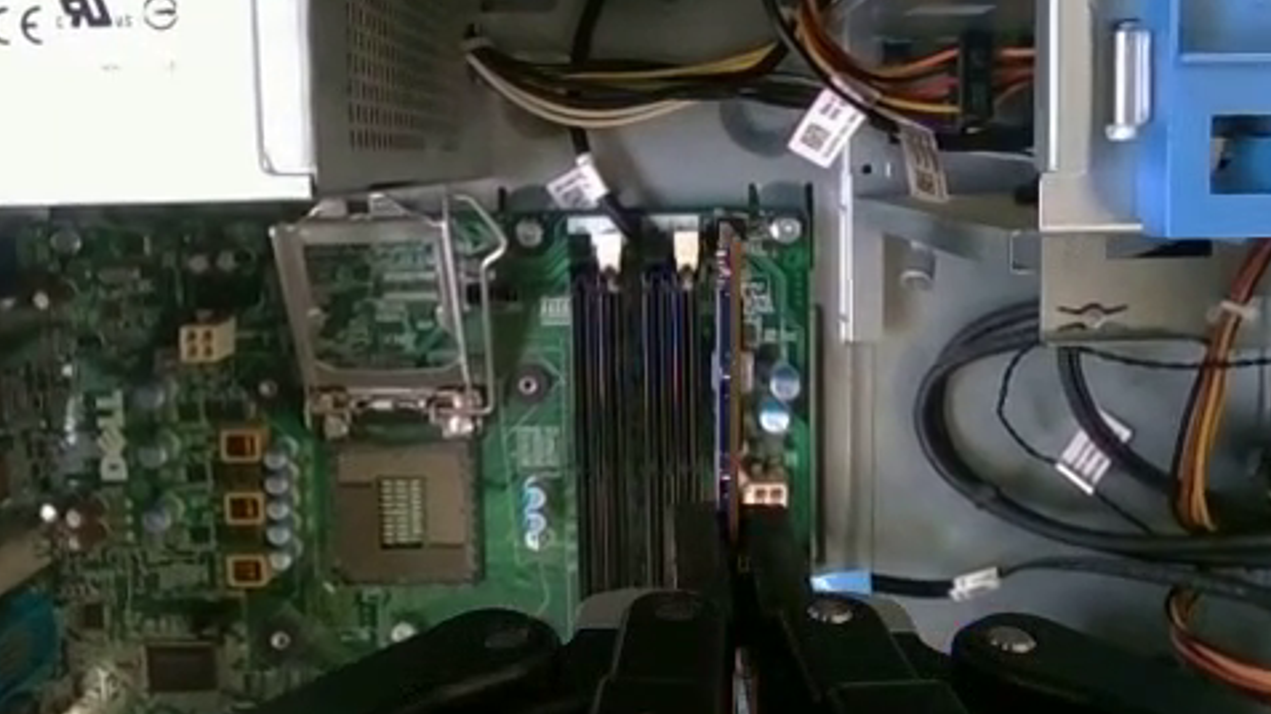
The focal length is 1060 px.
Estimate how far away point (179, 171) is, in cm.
15.4
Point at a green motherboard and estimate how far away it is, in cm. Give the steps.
Position in the image: (302, 438)
Endpoints: (44, 510), (810, 411)
Size in pixels = √((810 - 44)² + (510 - 411)²) = 772 px
Physical size ≈ 22.5 cm
Depth = focal length × physical size / size in pixels = 1060 × 22.5 / 772 = 30.9 cm
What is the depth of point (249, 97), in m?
0.153
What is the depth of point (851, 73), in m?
0.261
